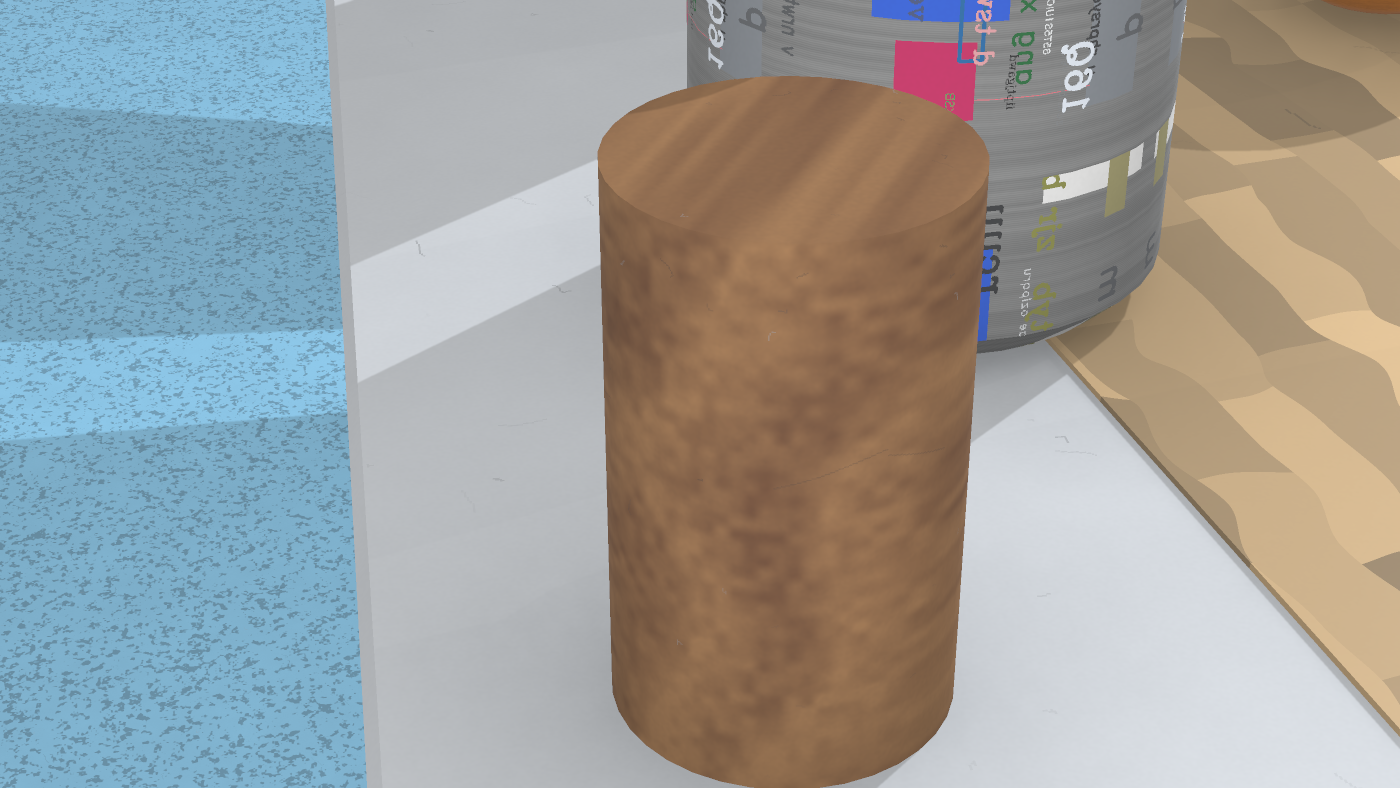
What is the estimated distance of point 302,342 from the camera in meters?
1.839

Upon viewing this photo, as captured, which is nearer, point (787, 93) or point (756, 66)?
point (787, 93)

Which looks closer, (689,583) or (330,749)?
(689,583)

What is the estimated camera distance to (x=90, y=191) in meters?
2.073

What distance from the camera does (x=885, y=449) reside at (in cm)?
26.9

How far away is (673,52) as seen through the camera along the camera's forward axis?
1.632 feet

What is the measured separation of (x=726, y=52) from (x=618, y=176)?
0.108m

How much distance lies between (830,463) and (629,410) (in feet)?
0.084

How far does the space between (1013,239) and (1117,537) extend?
5.4 centimetres

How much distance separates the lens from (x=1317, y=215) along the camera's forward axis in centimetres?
42.8

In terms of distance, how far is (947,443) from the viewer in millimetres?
277

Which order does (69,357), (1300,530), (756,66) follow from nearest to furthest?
(1300,530) < (756,66) < (69,357)

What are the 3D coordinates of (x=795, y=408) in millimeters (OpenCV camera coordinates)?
(11, 2, 263)

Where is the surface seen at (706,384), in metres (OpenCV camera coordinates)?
(0.001, -0.001, 0.265)

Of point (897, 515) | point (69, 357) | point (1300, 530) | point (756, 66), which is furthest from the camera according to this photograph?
point (69, 357)

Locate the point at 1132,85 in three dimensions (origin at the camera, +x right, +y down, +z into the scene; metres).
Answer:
(0.068, -0.049, 0.365)

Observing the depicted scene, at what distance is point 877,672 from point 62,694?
125.4 cm

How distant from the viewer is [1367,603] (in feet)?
1.064

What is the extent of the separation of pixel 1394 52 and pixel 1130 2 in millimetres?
161

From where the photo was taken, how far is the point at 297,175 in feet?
6.890

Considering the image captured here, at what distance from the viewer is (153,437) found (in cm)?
171.8

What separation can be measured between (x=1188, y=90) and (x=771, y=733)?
0.769 feet
